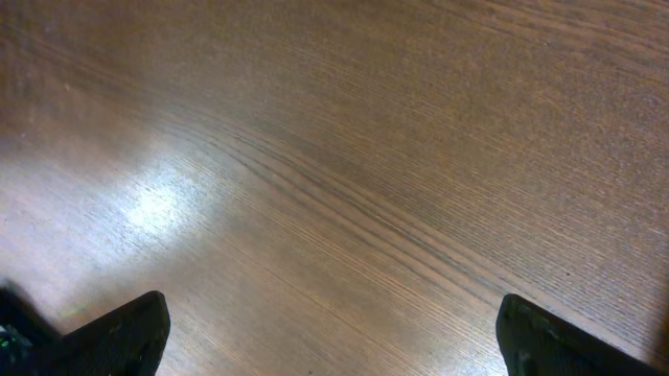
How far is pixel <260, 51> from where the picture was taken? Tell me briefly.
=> Depth: 10.9 inches.
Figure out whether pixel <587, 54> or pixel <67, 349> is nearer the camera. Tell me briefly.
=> The closer one is pixel <67, 349>.
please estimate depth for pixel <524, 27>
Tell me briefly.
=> It's about 8.3 inches away.
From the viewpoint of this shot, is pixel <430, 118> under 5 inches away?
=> no
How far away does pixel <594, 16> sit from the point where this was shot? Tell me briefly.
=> Roughly 7.8 inches.
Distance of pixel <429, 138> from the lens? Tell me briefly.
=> Approximately 9.3 inches.
